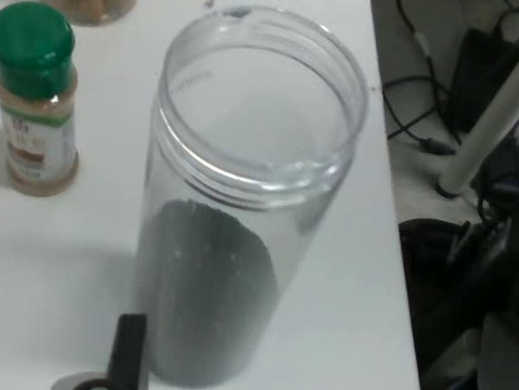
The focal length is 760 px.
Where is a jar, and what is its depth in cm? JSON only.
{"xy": [235, 201], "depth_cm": 21.7}
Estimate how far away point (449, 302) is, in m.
0.788
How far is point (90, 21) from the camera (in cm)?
45.5
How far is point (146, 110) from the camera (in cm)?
43.3
